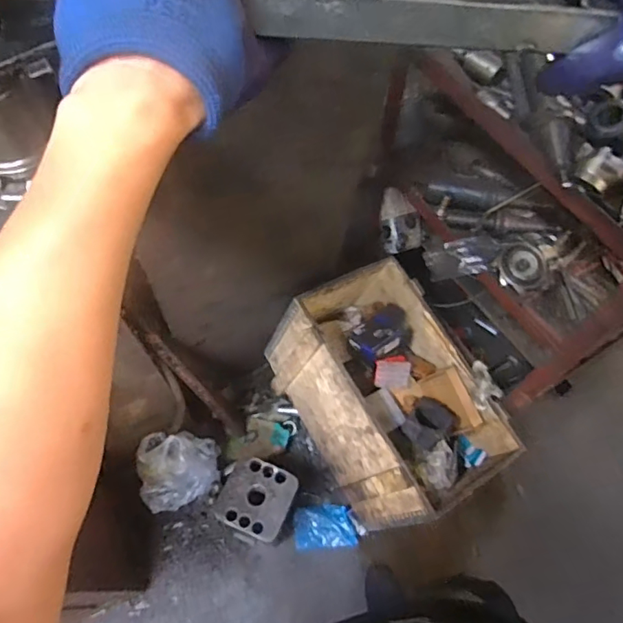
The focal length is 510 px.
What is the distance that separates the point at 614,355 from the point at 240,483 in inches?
43.28

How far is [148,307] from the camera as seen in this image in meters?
0.96

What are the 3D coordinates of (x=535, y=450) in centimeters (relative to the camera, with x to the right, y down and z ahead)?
(60.7, 37.8, 138.6)

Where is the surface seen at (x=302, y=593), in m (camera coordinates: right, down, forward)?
(-0.021, 0.688, 1.246)

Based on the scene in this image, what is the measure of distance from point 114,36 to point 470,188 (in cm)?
87.2

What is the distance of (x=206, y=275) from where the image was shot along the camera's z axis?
94.6 cm

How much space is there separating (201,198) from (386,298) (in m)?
0.60

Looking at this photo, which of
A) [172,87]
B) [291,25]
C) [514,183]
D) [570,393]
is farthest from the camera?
[570,393]

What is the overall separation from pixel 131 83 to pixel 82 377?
0.14 metres

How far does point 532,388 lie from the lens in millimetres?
1003

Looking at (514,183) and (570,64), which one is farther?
(514,183)

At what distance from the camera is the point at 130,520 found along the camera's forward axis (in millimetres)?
1287

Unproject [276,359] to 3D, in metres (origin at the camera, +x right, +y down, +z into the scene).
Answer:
(-0.089, 0.123, 1.316)

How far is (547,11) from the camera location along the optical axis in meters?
0.30

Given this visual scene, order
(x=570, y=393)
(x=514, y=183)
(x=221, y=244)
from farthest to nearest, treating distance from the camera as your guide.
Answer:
(x=570, y=393) → (x=514, y=183) → (x=221, y=244)

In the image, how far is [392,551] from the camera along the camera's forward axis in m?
1.31

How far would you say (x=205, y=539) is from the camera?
1.29 meters

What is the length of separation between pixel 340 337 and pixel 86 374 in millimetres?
1028

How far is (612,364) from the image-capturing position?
1.46m

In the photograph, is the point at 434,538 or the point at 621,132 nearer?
the point at 621,132

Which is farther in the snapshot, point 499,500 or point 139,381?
point 499,500

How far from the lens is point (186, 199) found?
0.77 metres

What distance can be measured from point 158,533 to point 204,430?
27.4 centimetres
